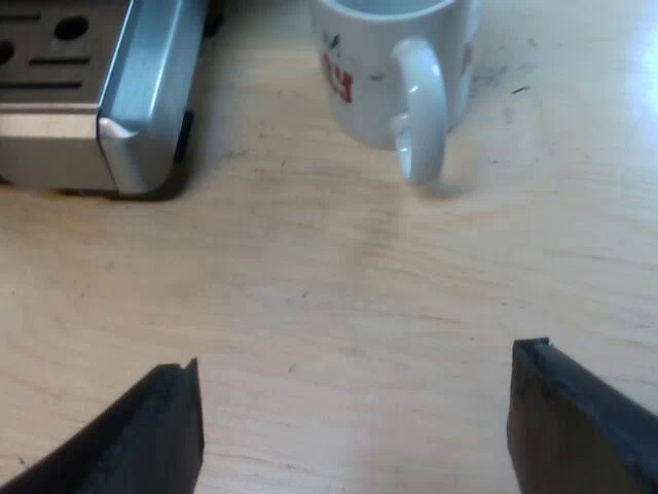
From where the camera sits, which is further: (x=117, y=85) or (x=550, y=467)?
(x=117, y=85)

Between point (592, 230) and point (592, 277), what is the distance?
26 mm

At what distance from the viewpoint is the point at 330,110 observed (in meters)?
0.369

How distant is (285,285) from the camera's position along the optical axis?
323 mm

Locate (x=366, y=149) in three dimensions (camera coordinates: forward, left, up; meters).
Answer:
(0.355, -0.016, 0.061)

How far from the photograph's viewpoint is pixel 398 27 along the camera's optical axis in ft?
0.892

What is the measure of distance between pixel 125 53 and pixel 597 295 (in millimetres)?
268

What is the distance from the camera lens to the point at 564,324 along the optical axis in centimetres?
30.2

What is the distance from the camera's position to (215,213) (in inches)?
13.59

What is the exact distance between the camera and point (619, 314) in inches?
11.88

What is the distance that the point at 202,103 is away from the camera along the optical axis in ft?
1.246

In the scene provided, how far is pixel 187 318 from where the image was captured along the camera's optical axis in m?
0.319

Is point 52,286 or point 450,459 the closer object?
point 450,459

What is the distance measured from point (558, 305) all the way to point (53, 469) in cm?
27.0

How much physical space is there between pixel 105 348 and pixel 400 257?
15.5cm

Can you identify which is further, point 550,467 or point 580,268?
point 580,268

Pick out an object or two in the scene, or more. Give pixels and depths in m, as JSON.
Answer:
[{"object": "mug", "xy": [361, 72], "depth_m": 0.300}, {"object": "drip tray", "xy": [139, 93], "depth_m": 0.320}, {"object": "table", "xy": [308, 268], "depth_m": 0.326}]

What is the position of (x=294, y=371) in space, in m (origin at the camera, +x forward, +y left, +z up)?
(0.303, 0.021, -0.054)
